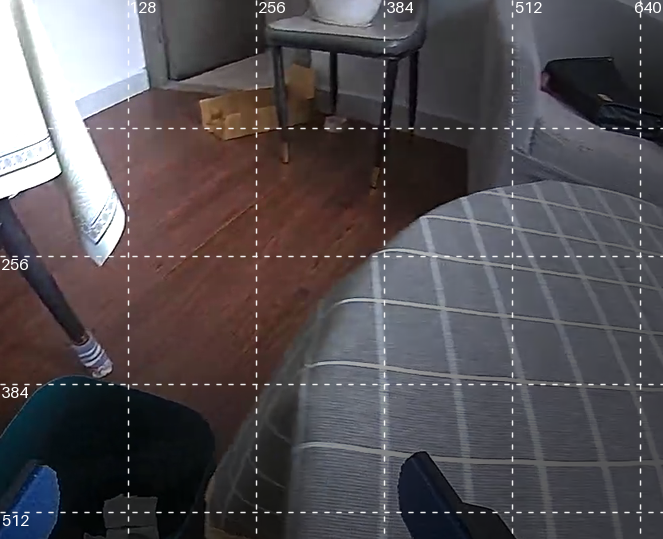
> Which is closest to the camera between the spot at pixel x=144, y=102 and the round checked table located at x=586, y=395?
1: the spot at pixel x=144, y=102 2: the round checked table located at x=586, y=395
2
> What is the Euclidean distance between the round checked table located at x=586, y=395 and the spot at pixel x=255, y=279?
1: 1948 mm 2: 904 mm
2
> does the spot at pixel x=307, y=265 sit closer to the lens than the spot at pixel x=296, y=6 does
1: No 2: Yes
2
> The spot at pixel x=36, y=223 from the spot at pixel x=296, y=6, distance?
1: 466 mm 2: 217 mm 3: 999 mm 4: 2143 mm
4
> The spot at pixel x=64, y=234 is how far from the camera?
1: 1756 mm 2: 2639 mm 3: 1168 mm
3
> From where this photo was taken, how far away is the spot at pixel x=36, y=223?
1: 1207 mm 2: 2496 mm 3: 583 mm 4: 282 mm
1
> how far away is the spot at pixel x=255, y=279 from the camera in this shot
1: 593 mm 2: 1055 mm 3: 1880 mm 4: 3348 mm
2
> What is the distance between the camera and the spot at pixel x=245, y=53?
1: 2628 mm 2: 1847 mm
1
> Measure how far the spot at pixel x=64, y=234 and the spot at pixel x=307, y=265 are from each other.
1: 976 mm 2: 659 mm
2
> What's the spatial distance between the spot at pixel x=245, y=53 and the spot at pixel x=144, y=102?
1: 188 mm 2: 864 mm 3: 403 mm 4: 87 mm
2
